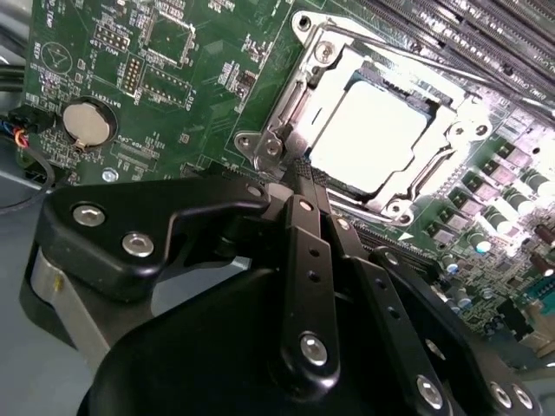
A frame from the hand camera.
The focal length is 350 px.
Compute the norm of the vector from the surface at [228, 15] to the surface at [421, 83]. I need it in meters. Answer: It comes to 0.084 m.
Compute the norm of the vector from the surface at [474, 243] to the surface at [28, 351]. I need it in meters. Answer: It comes to 0.302 m.
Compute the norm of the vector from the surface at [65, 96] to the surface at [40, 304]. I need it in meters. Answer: It comes to 0.108 m.
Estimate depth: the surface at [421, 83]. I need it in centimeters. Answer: Roughly 14.4 cm from the viewpoint.
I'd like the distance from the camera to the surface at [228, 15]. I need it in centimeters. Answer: Estimated at 13.3 cm.
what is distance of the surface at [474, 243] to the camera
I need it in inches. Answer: Somewhere near 7.3 in.
